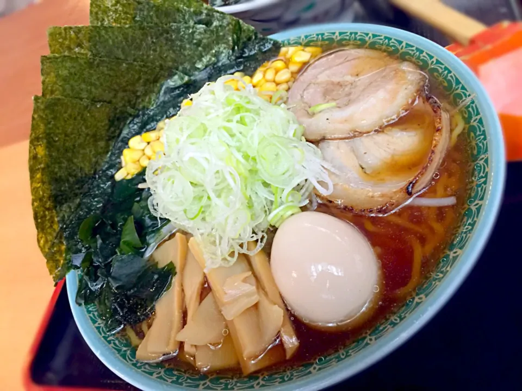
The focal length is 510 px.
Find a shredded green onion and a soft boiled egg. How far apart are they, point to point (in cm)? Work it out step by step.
Shredded green onion: at (234, 170), depth ≈ 23.3 cm
Soft boiled egg: at (325, 270), depth ≈ 20.8 cm
Difference across the image ≈ 5.8 cm
Depth difference = 23.3 − 20.8 = 2.5 cm
Distance = √(difference across the image² + depth difference²) = √(5.8² + 2.5²) = 6.3 cm
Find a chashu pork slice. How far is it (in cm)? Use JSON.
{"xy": [353, 93], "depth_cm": 25.4}
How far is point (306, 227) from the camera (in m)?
0.218
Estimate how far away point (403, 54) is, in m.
0.272
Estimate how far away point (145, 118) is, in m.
0.294
